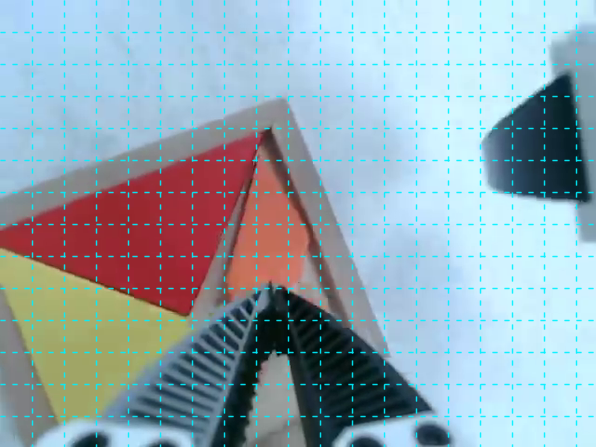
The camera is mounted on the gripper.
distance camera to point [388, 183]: 163 millimetres
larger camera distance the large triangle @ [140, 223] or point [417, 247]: point [417, 247]
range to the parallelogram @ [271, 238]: 146 millimetres
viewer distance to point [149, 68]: 148 millimetres
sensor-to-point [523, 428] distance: 166 millimetres
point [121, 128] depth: 145 millimetres
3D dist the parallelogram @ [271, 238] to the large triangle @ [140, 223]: 43 millimetres
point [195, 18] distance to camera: 152 millimetres
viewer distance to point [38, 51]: 142 millimetres
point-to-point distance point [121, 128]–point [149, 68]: 23 millimetres
